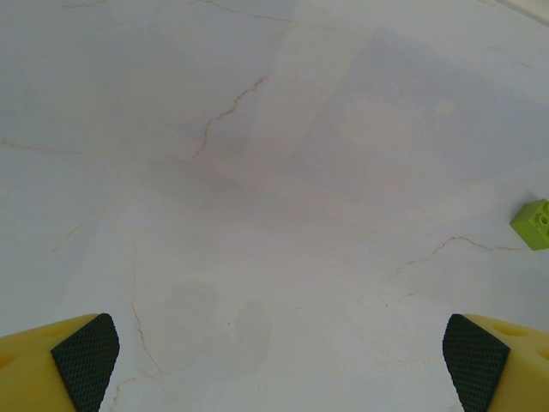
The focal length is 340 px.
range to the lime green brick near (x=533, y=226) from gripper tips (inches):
11.5
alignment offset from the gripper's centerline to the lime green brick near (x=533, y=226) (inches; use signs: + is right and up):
[8.6, -2.6]
